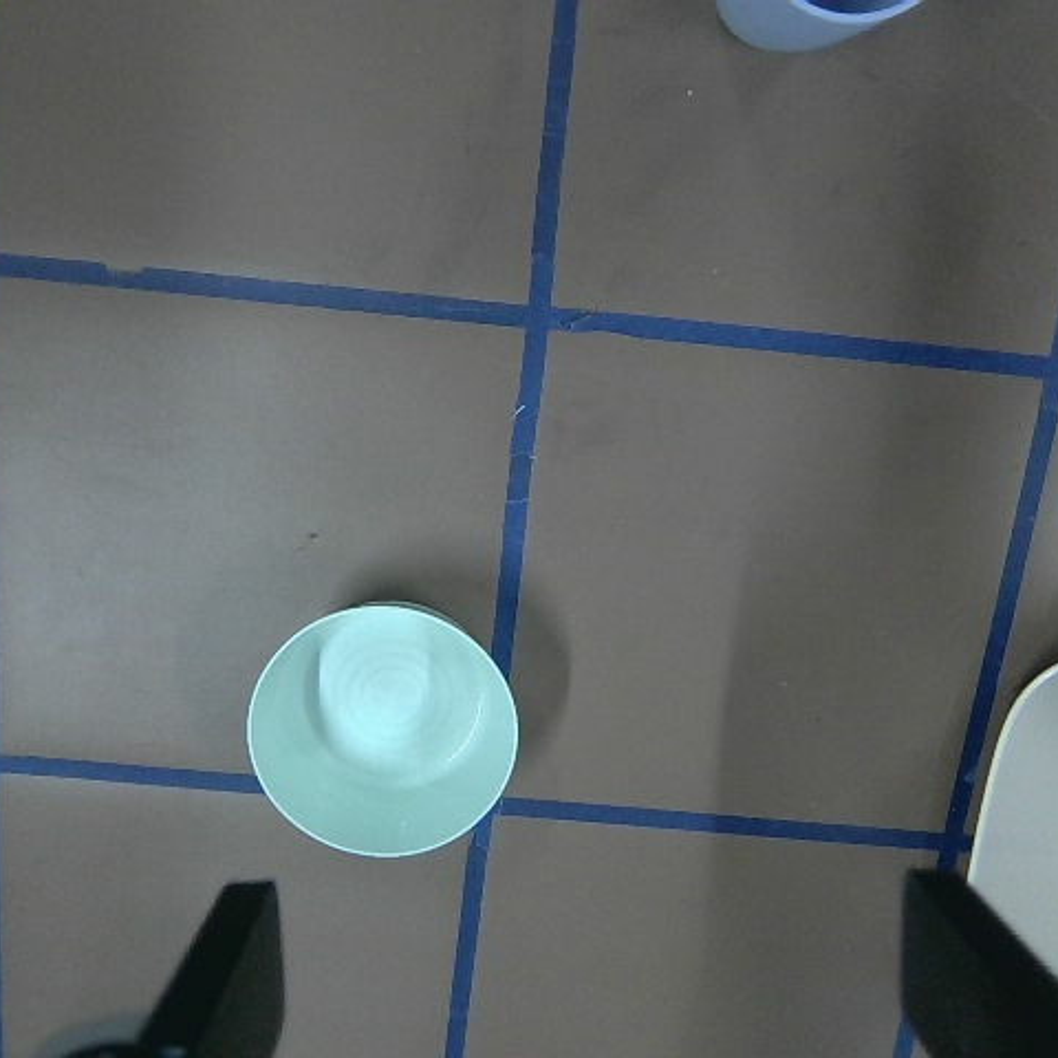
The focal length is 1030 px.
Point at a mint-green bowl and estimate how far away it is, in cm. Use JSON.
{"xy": [380, 728], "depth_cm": 49.9}
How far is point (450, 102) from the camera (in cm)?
43.6
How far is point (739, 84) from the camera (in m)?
0.436
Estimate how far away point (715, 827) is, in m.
0.515
